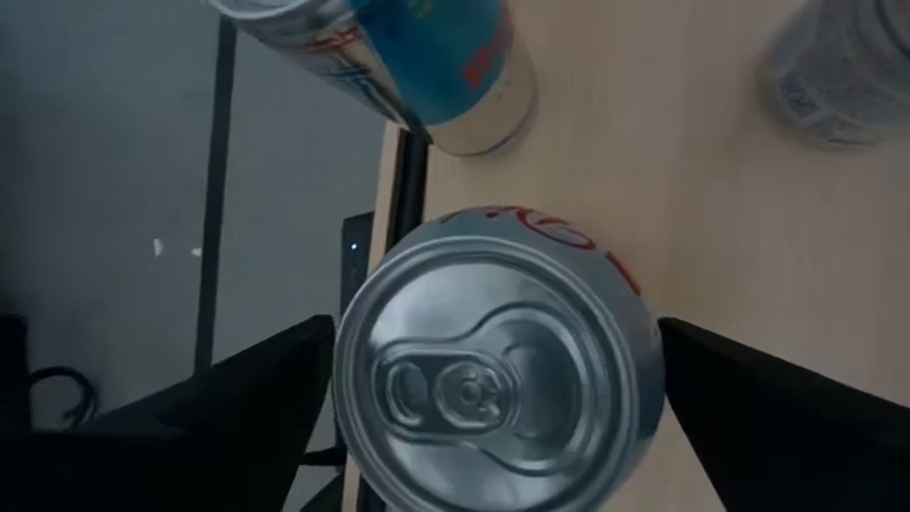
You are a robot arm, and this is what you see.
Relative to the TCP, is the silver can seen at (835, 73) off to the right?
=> Yes
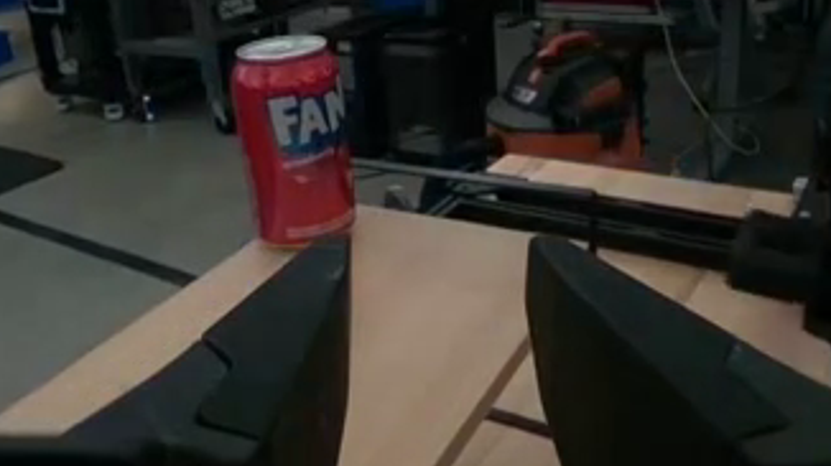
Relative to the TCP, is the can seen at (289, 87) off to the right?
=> No
